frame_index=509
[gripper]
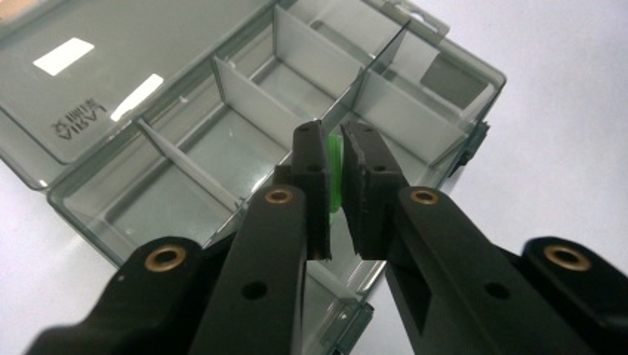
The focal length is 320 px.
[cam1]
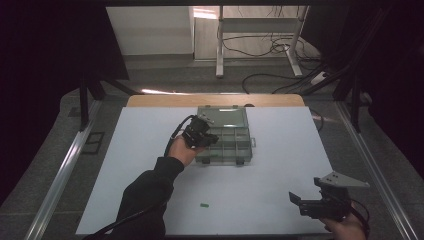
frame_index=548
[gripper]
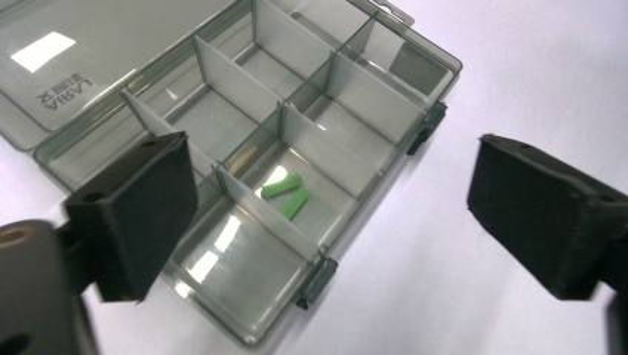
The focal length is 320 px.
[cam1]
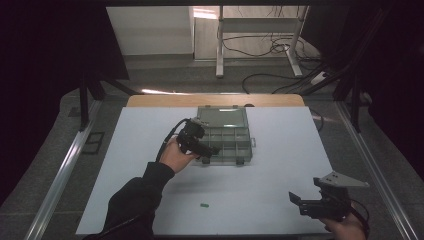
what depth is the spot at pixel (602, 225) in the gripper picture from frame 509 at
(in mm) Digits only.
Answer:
200
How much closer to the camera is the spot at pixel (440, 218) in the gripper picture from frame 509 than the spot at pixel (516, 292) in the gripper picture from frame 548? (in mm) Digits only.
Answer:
122
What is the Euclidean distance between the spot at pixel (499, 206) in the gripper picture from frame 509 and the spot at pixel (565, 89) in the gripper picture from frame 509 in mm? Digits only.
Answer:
117
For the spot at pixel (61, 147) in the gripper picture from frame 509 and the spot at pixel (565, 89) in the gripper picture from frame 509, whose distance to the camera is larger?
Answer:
spot at pixel (565, 89) in the gripper picture from frame 509
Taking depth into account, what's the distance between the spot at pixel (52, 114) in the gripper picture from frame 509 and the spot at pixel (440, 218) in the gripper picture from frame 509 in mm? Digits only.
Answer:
199
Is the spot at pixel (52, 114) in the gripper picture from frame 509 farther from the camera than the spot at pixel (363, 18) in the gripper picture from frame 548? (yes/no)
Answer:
No.
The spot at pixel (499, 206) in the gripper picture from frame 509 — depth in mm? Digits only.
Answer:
196
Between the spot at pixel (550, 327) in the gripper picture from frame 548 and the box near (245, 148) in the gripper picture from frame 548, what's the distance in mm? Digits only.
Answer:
204
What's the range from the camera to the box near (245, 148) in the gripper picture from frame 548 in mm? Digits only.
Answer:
162
